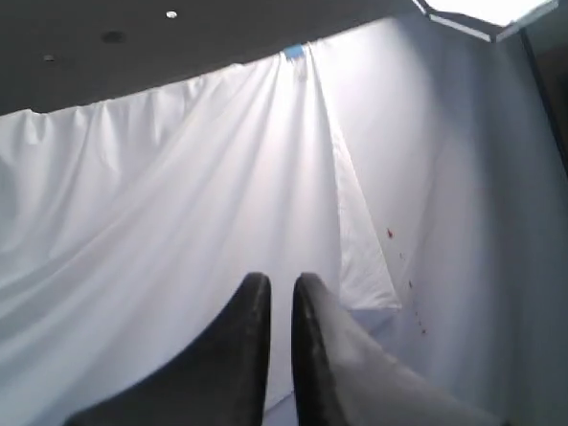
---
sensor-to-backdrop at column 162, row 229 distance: 1.21 m
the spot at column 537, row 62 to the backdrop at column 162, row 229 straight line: 1.03 m
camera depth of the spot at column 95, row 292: 1.21 m
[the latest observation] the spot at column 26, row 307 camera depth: 1.21 m
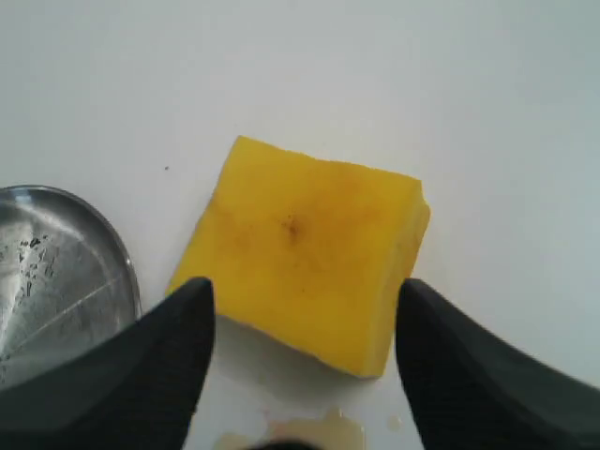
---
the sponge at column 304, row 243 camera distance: 0.24 m
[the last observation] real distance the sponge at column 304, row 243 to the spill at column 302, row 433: 0.12 m
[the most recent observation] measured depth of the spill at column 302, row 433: 0.27 m
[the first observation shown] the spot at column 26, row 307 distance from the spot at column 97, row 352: 0.22 m
